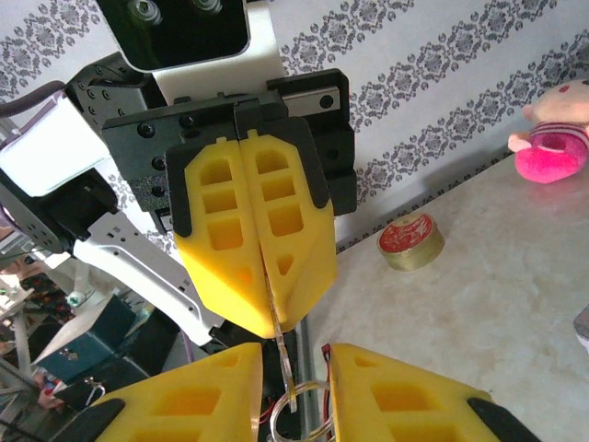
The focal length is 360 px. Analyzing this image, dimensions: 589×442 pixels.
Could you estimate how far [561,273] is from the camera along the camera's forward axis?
40.8 cm

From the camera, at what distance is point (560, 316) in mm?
373

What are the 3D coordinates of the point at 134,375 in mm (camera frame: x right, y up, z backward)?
(-304, -290, -671)

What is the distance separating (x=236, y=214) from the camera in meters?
0.113

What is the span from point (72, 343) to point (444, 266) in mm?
679

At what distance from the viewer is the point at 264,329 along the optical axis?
3.99 inches

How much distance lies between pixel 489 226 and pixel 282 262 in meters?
0.523

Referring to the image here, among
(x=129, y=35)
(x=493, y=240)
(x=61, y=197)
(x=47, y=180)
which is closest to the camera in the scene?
(x=129, y=35)

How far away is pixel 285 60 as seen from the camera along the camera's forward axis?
63.8 centimetres

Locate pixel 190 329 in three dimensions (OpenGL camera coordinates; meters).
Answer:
(-0.134, -0.136, -0.451)

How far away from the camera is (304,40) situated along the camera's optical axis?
62.4 cm

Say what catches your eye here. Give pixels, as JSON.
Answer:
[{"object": "key", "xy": [283, 354]}]

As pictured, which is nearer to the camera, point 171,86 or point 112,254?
point 171,86

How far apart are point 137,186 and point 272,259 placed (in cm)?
8.1

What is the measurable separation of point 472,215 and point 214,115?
54.3cm

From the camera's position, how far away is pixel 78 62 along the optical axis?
1.980 feet

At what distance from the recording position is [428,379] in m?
0.070

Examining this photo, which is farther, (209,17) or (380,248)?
(380,248)
